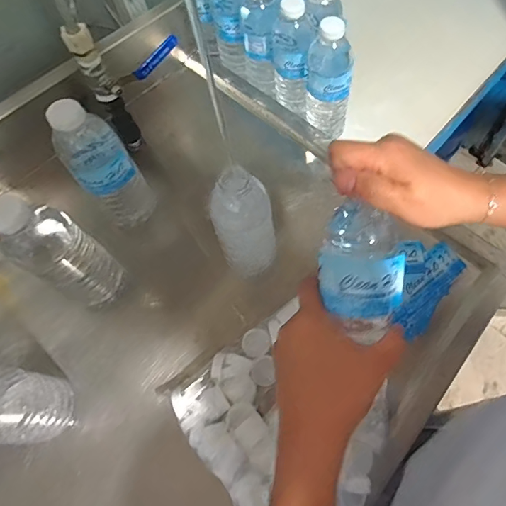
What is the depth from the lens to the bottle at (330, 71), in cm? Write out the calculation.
Edges: (331, 15), (328, 139)
Real size parallel to the image plane ~ 17.0 cm
Size in the image = sqrt((331 - 328)**2 + (139 - 15)**2) = 124 px
Focal length ~ 430 px
Distance = focal length * real size / size in the image = 430 * 17.0 / 124 = 59.0 cm
